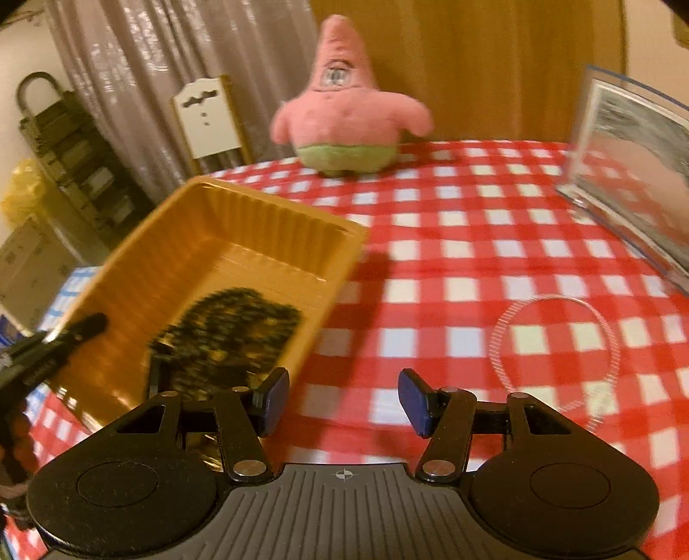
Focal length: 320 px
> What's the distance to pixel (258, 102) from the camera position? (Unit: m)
It's 1.25 metres away.
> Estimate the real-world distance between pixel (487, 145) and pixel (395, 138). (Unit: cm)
It's about 16 centimetres.
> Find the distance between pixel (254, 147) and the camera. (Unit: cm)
I'd estimate 143 centimetres.
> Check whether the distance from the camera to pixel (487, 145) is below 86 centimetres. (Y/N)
Y.
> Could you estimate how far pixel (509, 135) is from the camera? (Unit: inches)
Roughly 17 inches from the viewpoint.
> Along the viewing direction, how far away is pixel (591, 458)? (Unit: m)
I'd say 0.05 metres.
